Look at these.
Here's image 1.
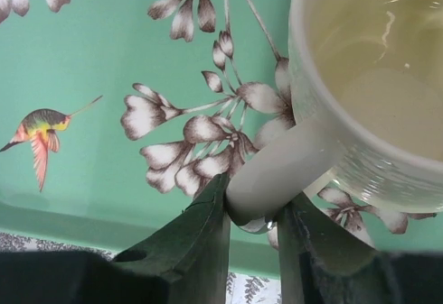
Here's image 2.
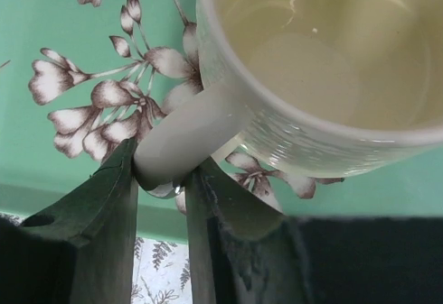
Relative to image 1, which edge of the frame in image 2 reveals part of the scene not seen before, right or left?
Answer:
Right.
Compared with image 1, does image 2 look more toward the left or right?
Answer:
Right.
